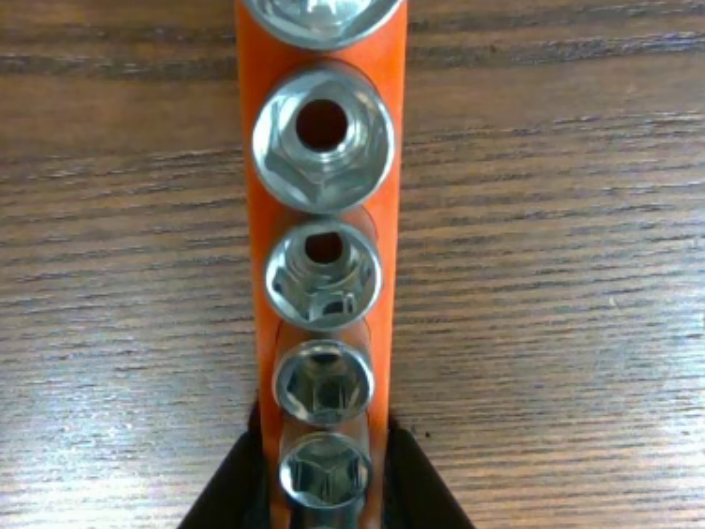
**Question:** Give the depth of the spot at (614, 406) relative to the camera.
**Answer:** About 9.5cm from the camera.

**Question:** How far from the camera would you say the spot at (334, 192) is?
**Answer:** The depth is 6.6cm.

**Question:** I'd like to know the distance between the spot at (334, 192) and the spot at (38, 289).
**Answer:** Straight line: 4.9cm.

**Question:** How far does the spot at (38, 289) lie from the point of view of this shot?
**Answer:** Roughly 8.6cm from the viewpoint.

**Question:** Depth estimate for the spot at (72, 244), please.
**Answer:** It's about 8.3cm away.

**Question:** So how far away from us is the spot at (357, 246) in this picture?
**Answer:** About 7.0cm from the camera.

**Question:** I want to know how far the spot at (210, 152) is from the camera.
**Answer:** The depth is 7.9cm.

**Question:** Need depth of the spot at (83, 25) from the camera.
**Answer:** Maybe 7.2cm.

